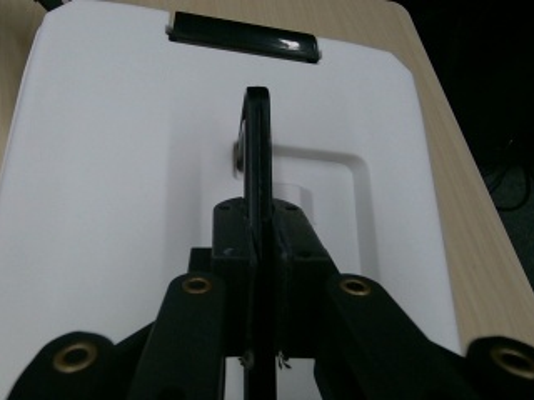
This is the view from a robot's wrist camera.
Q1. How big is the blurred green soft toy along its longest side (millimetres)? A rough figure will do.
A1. The camera can't see the blurred green soft toy from here.

